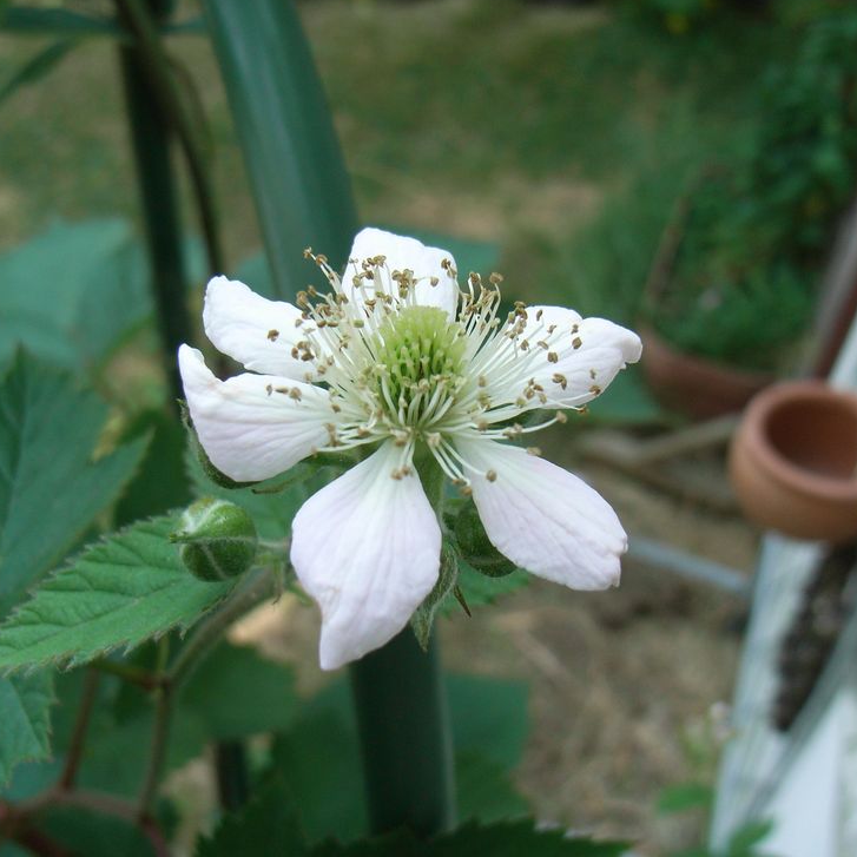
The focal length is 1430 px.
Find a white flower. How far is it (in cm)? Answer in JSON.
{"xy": [411, 416], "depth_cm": 12.3}
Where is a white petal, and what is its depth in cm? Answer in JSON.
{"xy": [367, 554], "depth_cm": 10.1}
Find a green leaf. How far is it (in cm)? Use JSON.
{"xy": [99, 605], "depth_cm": 11.1}
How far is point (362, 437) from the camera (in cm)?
11.8
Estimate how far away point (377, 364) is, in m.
0.123
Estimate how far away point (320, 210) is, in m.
0.113
